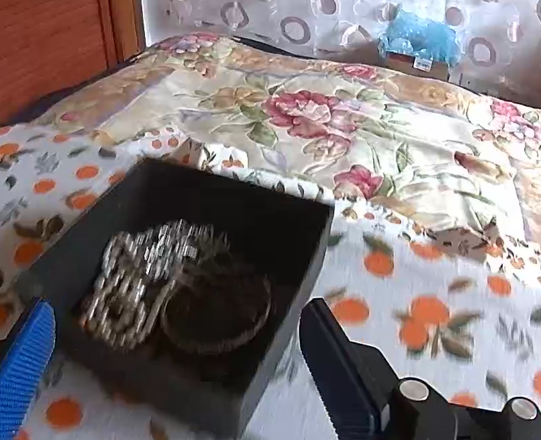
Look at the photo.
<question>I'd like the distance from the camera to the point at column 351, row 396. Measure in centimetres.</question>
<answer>8.7 cm</answer>
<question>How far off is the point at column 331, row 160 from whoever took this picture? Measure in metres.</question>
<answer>0.879 m</answer>
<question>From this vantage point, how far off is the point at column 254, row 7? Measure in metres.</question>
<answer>1.898 m</answer>
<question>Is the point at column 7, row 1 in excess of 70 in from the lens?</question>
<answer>No</answer>
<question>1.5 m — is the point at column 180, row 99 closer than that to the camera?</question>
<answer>Yes</answer>
